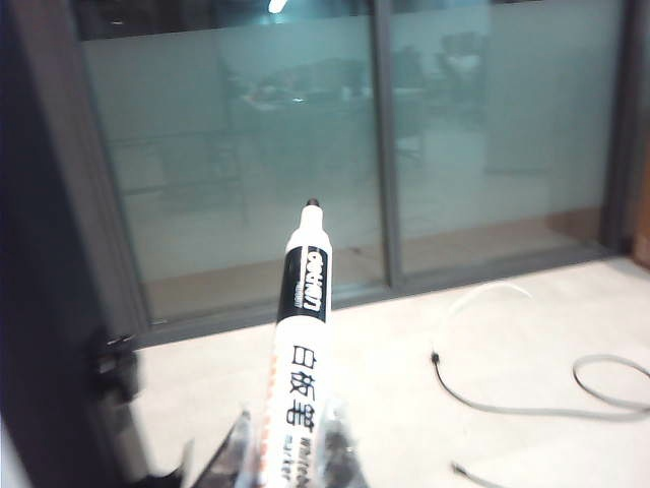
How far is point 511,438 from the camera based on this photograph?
4.040 feet

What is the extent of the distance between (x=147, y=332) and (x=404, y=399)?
1.02m

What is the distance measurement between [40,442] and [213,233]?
168.9 centimetres

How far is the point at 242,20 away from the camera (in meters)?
1.56

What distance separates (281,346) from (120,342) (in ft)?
0.27

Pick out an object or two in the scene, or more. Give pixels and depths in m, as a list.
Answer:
- pen (301, 337): 0.111 m

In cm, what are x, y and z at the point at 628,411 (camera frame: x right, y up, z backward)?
(82.3, -46.7, -128.0)

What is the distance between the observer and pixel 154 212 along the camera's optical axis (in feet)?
5.64

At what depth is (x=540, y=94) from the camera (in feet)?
6.03

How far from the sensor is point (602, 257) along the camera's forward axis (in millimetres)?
2159

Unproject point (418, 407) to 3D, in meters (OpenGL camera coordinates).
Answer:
(0.261, -0.488, -1.374)

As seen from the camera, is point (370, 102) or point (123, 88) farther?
point (370, 102)

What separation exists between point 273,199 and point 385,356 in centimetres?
72.5

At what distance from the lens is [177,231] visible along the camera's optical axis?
1.76 m

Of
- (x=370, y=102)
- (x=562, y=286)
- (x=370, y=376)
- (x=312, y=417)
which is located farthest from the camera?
(x=562, y=286)

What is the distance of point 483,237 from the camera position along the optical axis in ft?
6.64

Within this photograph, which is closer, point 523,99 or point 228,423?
point 228,423

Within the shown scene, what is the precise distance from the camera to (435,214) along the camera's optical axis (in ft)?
6.37
